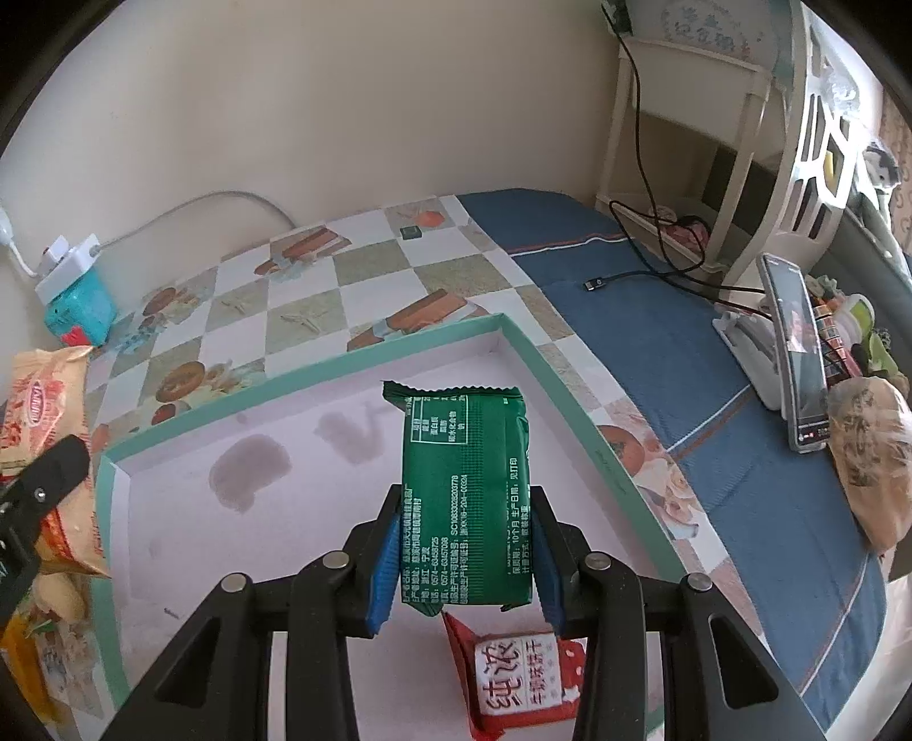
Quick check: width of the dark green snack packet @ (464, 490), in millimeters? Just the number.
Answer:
39
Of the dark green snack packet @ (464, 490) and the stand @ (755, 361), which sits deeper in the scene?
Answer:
stand
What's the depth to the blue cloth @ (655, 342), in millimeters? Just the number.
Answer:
248
